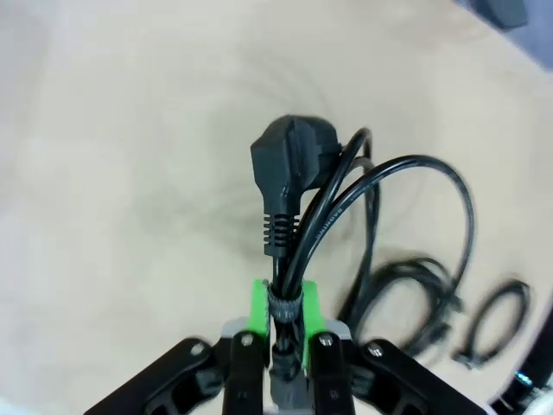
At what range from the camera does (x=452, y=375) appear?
1.319ft

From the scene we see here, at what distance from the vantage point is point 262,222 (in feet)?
0.877

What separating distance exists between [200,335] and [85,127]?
0.721ft

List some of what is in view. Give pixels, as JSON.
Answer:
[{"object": "coiled cable", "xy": [407, 173]}]

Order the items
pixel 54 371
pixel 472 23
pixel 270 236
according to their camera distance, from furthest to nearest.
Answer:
1. pixel 54 371
2. pixel 472 23
3. pixel 270 236

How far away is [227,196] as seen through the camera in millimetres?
255

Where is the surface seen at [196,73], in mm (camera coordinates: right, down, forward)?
(-63, -111, 223)

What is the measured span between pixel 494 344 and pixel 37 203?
2.137 ft

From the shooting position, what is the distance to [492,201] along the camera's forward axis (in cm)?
31.2

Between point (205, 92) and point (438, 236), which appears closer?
point (205, 92)

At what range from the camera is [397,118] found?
0.860 feet

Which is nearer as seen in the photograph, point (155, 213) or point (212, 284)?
point (155, 213)

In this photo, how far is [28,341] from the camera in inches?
10.07

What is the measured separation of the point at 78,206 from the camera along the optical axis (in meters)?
0.232

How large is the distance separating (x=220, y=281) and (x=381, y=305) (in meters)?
0.174

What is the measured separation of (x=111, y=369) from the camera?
283 millimetres

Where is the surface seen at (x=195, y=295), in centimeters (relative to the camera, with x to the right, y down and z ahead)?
(-7.5, 7.3, 27.5)

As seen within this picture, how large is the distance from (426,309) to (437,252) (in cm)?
7.4
